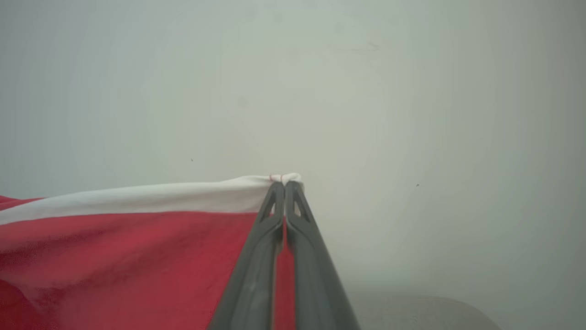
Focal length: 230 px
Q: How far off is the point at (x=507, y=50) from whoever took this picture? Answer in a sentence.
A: In this image, the depth of the point at (x=507, y=50) is roughly 45.8 cm.
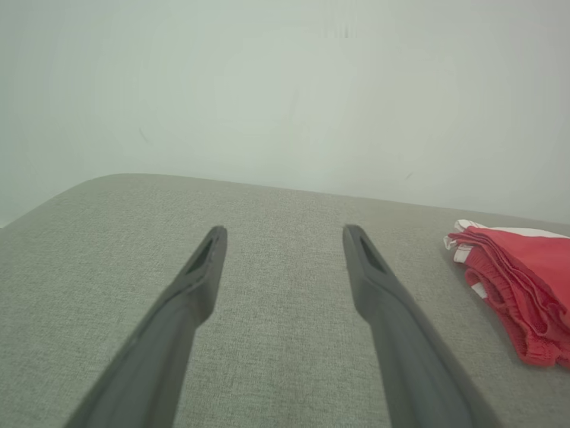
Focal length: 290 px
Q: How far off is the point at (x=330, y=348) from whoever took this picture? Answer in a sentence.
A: In this image, the depth of the point at (x=330, y=348) is roughly 21.6 cm.
